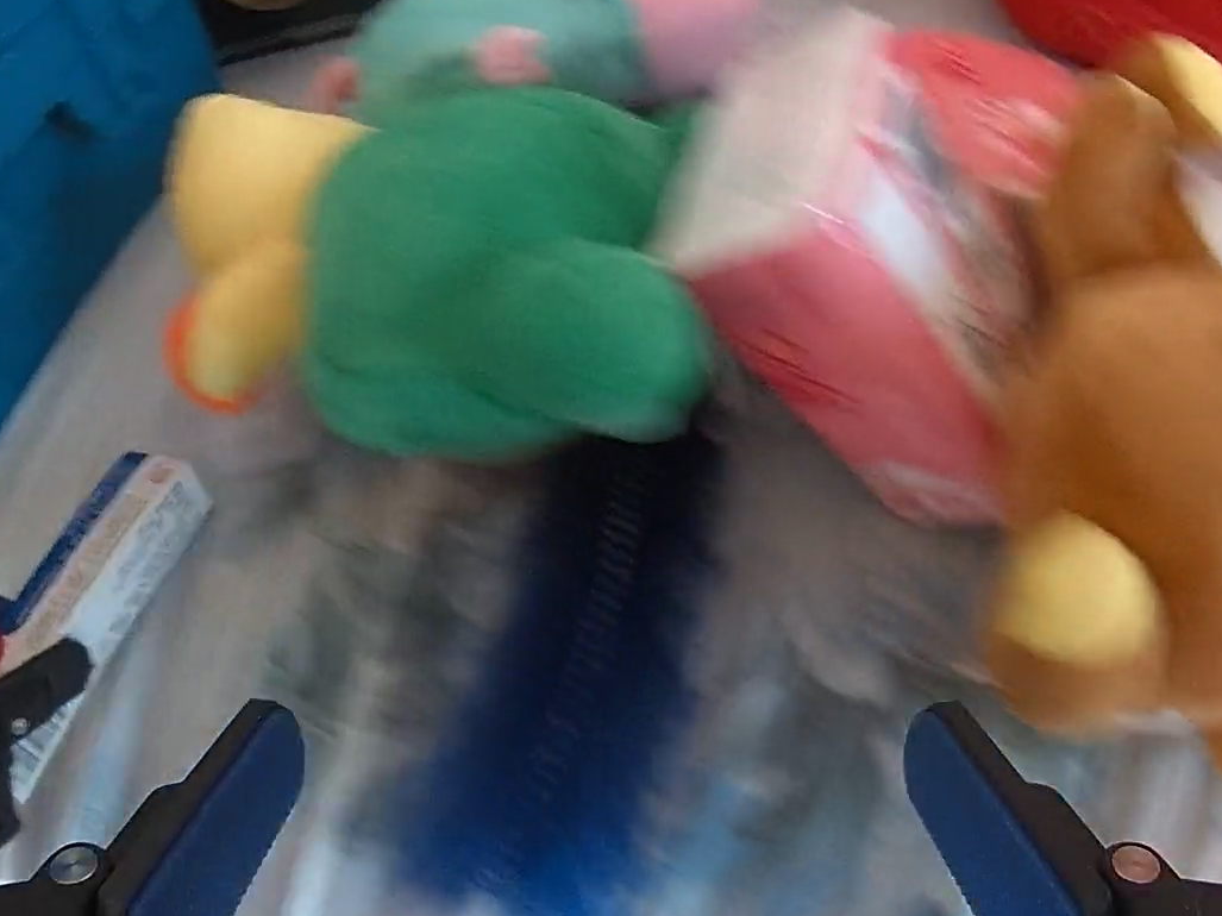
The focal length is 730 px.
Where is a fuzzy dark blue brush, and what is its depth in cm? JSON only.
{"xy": [536, 783], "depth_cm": 18.1}
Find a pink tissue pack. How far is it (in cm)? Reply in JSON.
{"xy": [840, 225], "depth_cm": 12.2}
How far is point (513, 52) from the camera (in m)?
0.178
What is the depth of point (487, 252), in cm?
14.4
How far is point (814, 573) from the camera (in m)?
0.200
